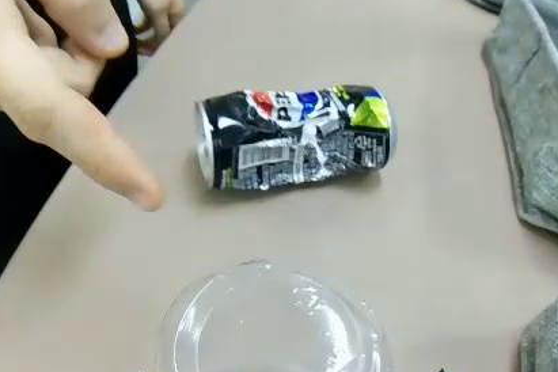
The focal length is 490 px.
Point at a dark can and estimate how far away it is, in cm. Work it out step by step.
Pixel: (264, 140)
Endpoints: (200, 142), (394, 133)
Size in pixels = sqrt((394 - 200)**2 + (142 - 133)**2) = 194 px
Real size ~ 10.9 cm
Depth = focal length * real size / size in pixels = 490 * 10.9 / 194 = 27.5 cm
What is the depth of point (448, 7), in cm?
47.2
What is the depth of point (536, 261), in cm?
27.2
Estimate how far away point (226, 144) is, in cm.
25.2
